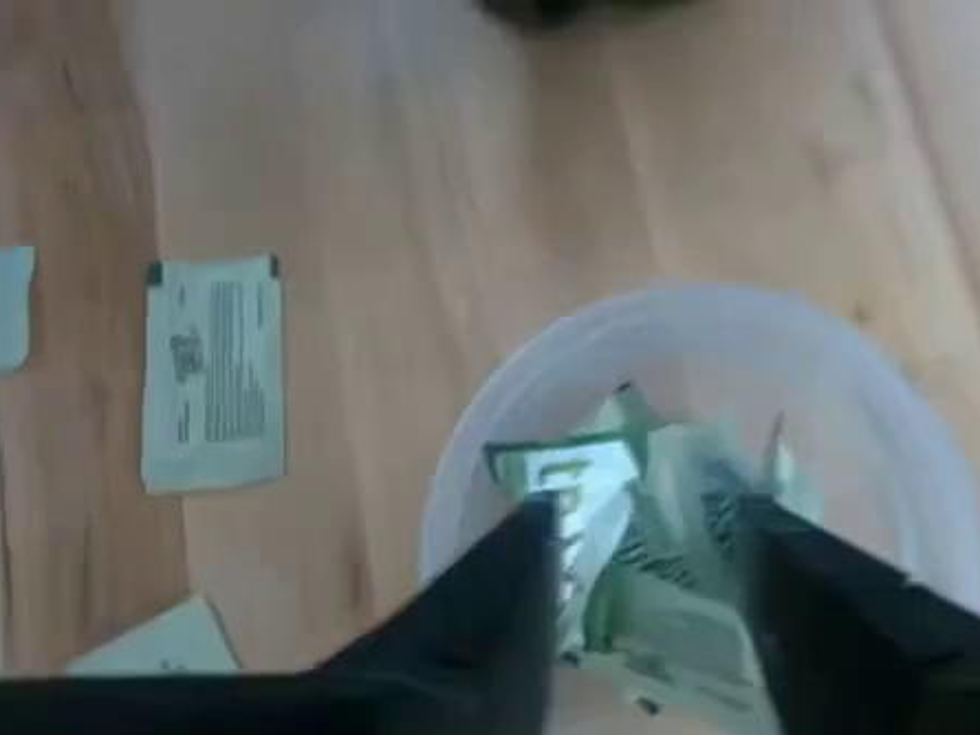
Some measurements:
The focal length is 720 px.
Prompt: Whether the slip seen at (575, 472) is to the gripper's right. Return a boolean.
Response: false

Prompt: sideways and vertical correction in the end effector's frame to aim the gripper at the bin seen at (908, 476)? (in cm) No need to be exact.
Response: right by 8 cm, down by 3 cm

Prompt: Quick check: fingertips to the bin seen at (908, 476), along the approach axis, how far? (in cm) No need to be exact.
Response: about 8 cm

